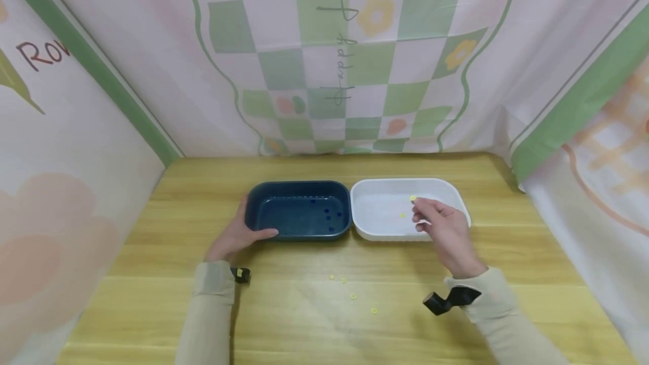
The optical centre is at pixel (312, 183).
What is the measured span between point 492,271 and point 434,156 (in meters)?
0.457

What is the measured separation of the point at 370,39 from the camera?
419 mm

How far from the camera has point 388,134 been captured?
2.030 feet

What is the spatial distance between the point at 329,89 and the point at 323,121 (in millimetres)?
99

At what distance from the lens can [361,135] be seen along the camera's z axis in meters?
0.672

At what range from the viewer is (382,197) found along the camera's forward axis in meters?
0.582

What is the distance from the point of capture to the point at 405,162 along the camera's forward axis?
721 millimetres

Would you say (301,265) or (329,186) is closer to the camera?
(301,265)

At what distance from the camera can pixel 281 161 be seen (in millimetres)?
760

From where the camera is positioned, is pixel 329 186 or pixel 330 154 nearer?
pixel 329 186

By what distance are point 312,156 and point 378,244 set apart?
0.356m

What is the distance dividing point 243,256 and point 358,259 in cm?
26.2

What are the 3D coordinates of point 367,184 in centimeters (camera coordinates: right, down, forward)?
(13.3, 0.4, 58.3)

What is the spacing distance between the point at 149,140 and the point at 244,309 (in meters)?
0.584

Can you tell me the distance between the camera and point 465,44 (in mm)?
436

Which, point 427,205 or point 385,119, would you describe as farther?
point 385,119

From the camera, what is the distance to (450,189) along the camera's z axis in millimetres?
565

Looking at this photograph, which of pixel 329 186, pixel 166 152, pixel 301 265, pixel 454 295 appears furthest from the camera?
pixel 166 152

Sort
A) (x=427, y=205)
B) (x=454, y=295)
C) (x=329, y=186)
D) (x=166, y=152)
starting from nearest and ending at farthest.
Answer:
(x=454, y=295), (x=427, y=205), (x=329, y=186), (x=166, y=152)

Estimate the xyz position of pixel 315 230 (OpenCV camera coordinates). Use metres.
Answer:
(0.007, 0.129, 0.589)

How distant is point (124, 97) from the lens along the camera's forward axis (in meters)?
0.598

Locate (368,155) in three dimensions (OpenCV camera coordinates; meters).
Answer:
(0.176, -0.092, 0.757)

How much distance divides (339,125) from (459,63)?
274mm
